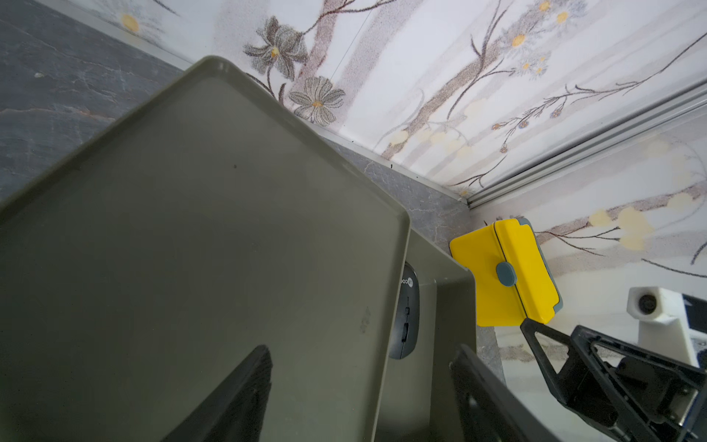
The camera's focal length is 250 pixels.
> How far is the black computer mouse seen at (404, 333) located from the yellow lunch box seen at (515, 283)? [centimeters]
around 39.8 centimeters
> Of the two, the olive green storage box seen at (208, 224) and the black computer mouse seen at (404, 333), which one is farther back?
the black computer mouse
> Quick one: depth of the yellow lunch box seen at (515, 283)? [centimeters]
around 51.8 centimeters
